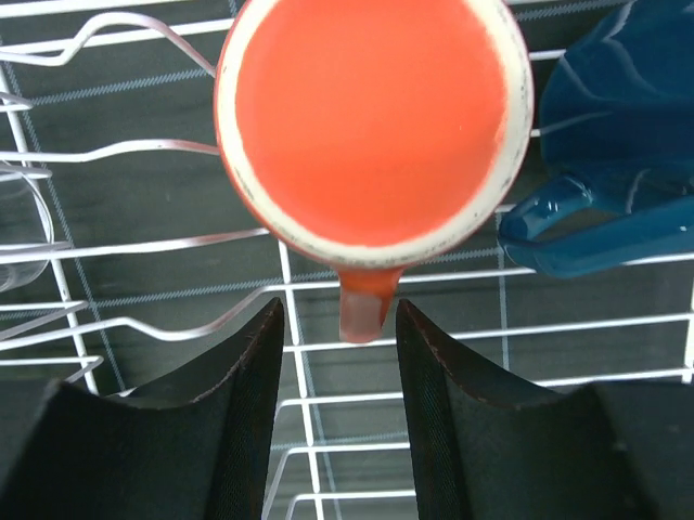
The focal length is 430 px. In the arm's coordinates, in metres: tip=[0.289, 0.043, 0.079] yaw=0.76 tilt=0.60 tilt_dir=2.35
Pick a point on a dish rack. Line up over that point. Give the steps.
Dish rack: at (326, 501)
Where the gripper would land: (338, 314)
Gap right in the image ≈ -0.009 m
Gap up in the image ≈ -0.157 m
Image right, in the arm's axes = (cos(yaw), sin(yaw)) = (cos(0.76), sin(0.76)) = (0.725, 0.689)
Image up, in the arm's axes = (-sin(yaw), cos(yaw)) = (-0.689, 0.725)
Move = gap right × image right + gap up × image up = -0.009 × (0.725, 0.689) + (-0.157) × (-0.689, 0.725) = (0.102, -0.120) m
Goal = tip + move = (0.289, 0.043) + (0.102, -0.120) = (0.391, -0.077) m
Distance to move = √(0.102² + (-0.120)²) = 0.157 m
Already lined up (within 0.02 m)? 0.157 ≥ 0.02, so no
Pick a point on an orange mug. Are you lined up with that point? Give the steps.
Orange mug: at (374, 118)
Where the gripper would land: (338, 314)
Gap right in the image ≈ 0.008 m
Gap up in the image ≈ 0.062 m
Image right, in the arm's axes = (cos(yaw), sin(yaw)) = (cos(0.76), sin(0.76)) = (0.725, 0.689)
Image up, in the arm's axes = (-sin(yaw), cos(yaw)) = (-0.689, 0.725)
Move = gap right × image right + gap up × image up = 0.008 × (0.725, 0.689) + 0.062 × (-0.689, 0.725) = (-0.037, 0.050) m
Goal = tip + move = (0.289, 0.043) + (-0.037, 0.050) = (0.252, 0.093) m
Distance to move = √((-0.037)² + 0.050²) = 0.062 m
Lined up (within 0.02 m)? 0.062 ≥ 0.02, so no
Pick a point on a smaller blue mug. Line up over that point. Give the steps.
Smaller blue mug: at (618, 98)
Where the gripper would land: (338, 314)
Gap right in the image ≈ 0.086 m
Gap up in the image ≈ 0.072 m
Image right, in the arm's axes = (cos(yaw), sin(yaw)) = (cos(0.76), sin(0.76)) = (0.725, 0.689)
Image up, in the arm's axes = (-sin(yaw), cos(yaw)) = (-0.689, 0.725)
Move = gap right × image right + gap up × image up = 0.086 × (0.725, 0.689) + 0.072 × (-0.689, 0.725) = (0.013, 0.111) m
Goal = tip + move = (0.289, 0.043) + (0.013, 0.111) = (0.302, 0.154) m
Distance to move = √(0.013² + 0.111²) = 0.112 m
Already lined up (within 0.02 m)? 0.112 ≥ 0.02, so no
